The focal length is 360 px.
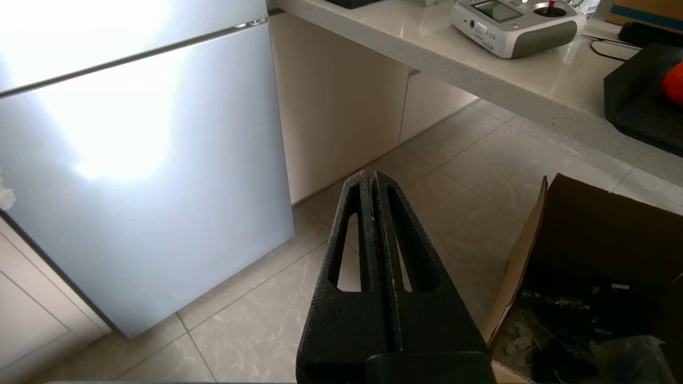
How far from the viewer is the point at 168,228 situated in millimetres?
915

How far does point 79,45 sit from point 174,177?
33.0 centimetres

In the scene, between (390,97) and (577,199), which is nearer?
(577,199)

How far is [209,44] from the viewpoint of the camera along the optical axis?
2.424 feet

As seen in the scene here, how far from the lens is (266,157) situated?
1.015 m

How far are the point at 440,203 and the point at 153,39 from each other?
1.169 meters

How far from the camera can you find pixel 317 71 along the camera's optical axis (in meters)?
1.069

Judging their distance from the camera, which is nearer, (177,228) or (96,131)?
(96,131)

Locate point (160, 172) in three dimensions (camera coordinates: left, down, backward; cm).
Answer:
(41.5, -4.4, -81.8)

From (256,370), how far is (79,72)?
843 millimetres

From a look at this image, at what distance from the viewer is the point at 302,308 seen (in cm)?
113.3

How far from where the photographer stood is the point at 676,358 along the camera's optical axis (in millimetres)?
837

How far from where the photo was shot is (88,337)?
1034 mm

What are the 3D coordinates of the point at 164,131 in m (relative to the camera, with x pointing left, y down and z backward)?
(0.383, -0.132, -0.772)

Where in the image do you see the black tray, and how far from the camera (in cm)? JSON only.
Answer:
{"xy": [637, 109], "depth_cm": 42.2}

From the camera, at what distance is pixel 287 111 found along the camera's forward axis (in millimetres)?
1075

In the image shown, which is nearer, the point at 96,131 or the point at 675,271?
the point at 96,131

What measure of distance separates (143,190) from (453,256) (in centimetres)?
101.6
